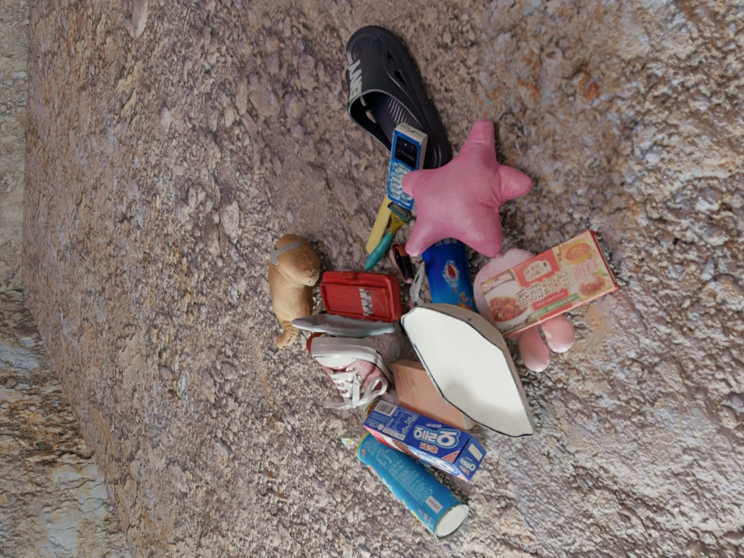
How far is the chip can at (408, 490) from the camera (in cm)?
120.8
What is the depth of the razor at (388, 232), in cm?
117.3
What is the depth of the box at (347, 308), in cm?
118.7
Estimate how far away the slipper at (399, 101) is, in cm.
107.1
